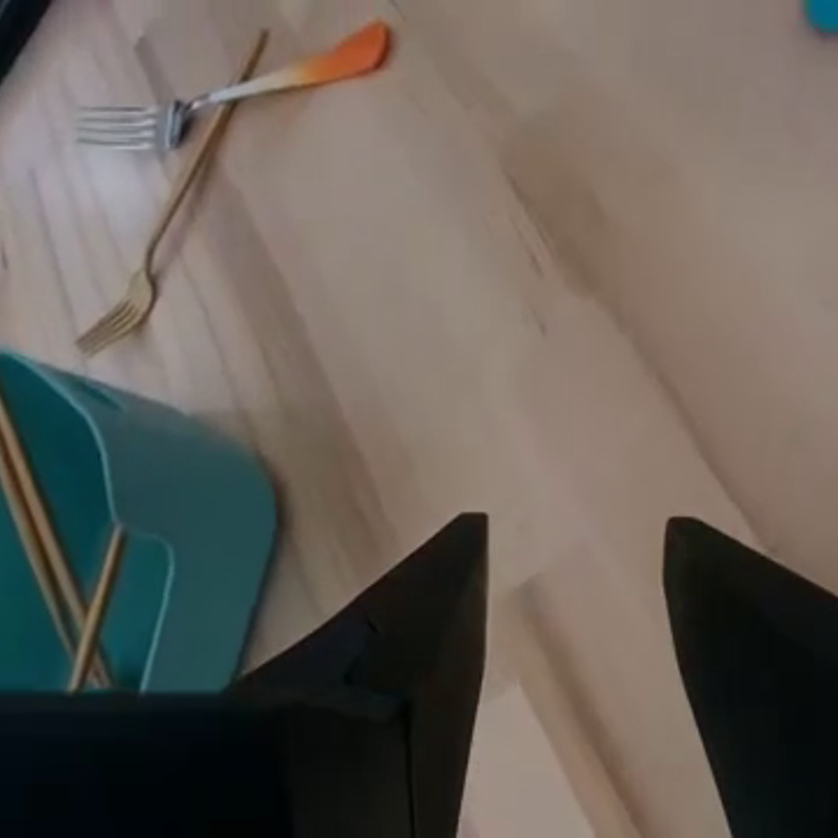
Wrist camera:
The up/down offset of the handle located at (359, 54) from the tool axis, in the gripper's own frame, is 10 cm up.
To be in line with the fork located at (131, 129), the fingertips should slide 23 cm left.
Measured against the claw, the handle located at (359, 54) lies left.
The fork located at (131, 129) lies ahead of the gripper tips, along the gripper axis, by 36 cm.
